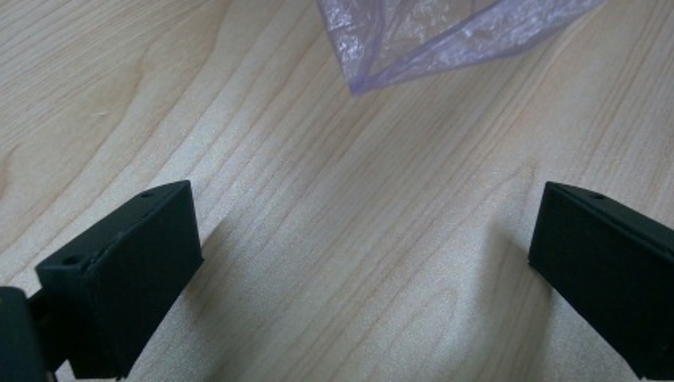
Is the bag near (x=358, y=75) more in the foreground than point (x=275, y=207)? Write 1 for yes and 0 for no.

0

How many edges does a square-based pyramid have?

Eight edges

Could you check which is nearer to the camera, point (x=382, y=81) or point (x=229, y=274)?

point (x=229, y=274)

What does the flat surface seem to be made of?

It looks like light wood or a wood-grain laminate.

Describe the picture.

Two black gripper jaws are held open over a pale wood-grain surface, with part of a sheer purple item at the top edge.

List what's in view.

Gripper jaws, sheer purple plastic or fabric, wood-grain surface

